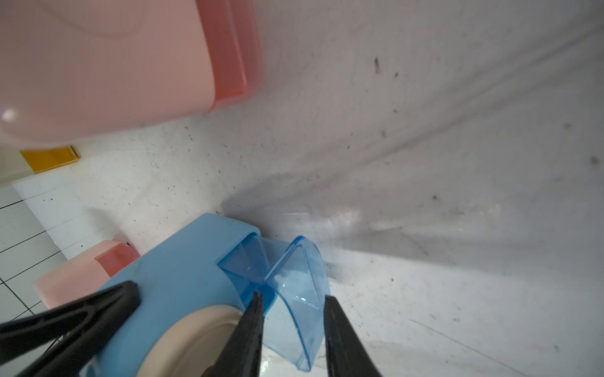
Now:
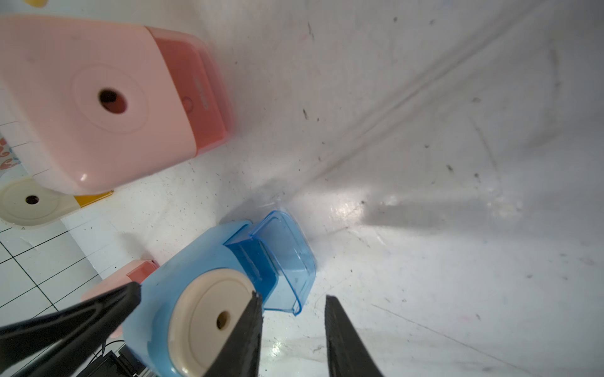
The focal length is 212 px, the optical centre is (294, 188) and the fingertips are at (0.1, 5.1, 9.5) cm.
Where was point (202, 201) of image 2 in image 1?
[199, 178]
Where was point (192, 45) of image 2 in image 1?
out of view
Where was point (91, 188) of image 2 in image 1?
[31, 138]
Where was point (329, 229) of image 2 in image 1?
[374, 228]
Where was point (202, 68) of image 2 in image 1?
out of view
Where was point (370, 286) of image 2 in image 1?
[414, 300]
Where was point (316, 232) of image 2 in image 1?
[355, 229]
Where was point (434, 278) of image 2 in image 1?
[510, 299]
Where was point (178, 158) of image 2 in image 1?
[187, 110]
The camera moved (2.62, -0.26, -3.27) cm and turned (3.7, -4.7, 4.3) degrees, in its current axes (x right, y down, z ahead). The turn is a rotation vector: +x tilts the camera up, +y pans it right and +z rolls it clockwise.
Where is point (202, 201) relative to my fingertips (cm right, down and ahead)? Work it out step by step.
In image 1: (199, 178)
Lens distortion: small
Corrected for the turn = (199, 178) rotated by (-3.7, 4.7, -4.3) degrees = (219, 198)
Disparity in x = 219 − 202 = 17 px
Pixels from centre = 219 − 294 = -75 px
Depth = (focal length × move right − pixels from centre × move ahead) ÷ disparity = (212 × 2.62 − (-75) × (-3.27)) ÷ 17 = (555.44 − 245.25) ÷ 17 = 310.19 ÷ 17 = 18.2 cm
Right of the camera = (x − centre x) × depth ÷ focal length = (202 − 294) × 18.2 ÷ 212 = -7.9 cm
Down from the camera = (y − centre y) × depth ÷ focal length = (201 − 188) × 18.2 ÷ 212 = 1.1 cm
Offset = (right, down, depth) − fingertips = (-7.9, 1.1, 18.2) − (0.1, 5.1, 9.5) = (-8.0, -4.0, 8.7) cm
Between the fingers? no
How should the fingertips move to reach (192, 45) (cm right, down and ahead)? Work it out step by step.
In image 1: out of view, so can't triangulate
Depth by eye ≈ 11.0 cm
Right of the camera ≈ -5.3 cm
Down from the camera ≈ -7.0 cm
Offset = (right, down, depth) − fingertips = (-5.3, -7.0, 11.0) − (0.1, 5.1, 9.5) = (-5.4, -12.1, 1.5) cm
Between the fingers? no
